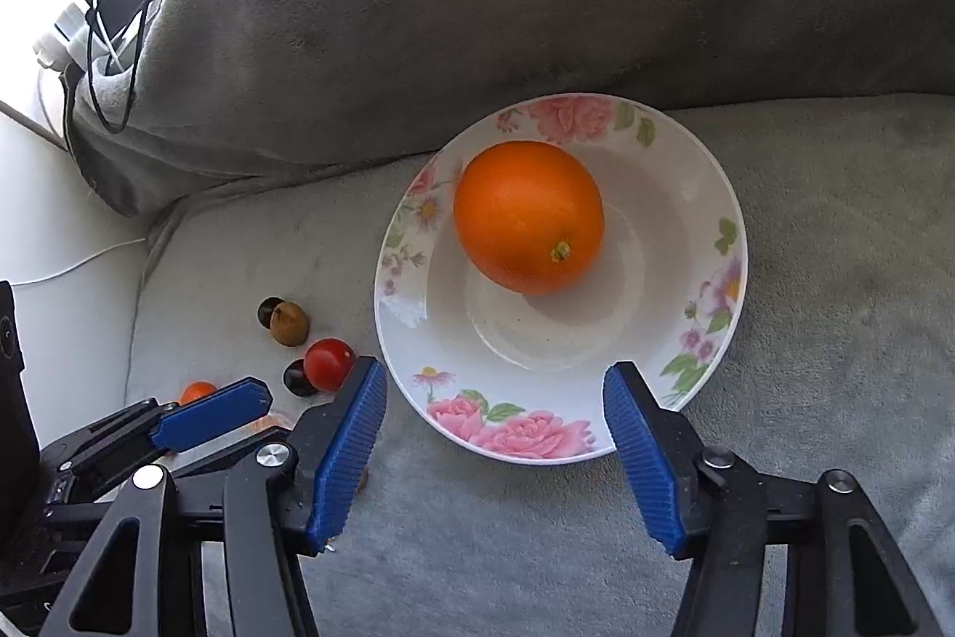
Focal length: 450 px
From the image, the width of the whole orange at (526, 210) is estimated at 61 mm.
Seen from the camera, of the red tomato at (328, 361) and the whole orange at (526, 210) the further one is the red tomato.
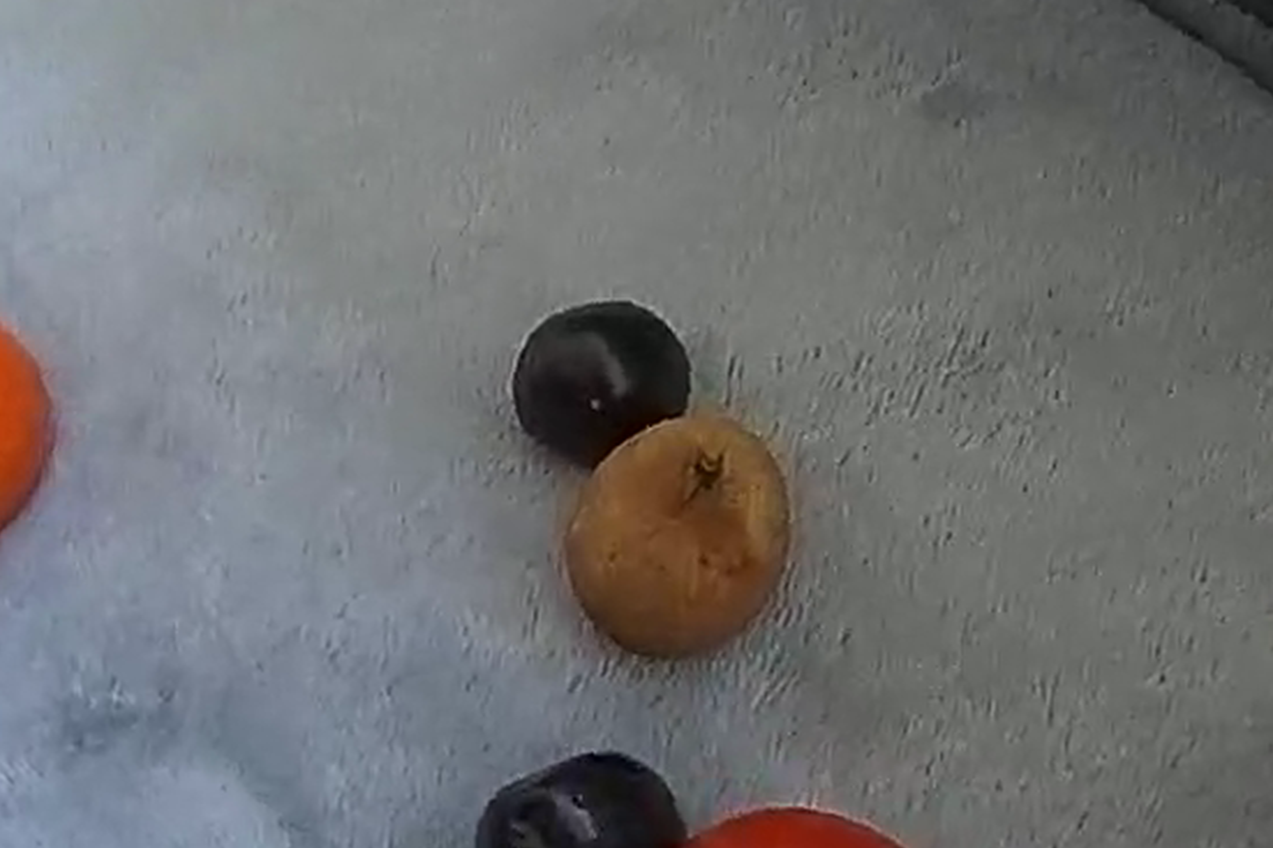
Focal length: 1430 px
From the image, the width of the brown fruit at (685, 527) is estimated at 26 mm.
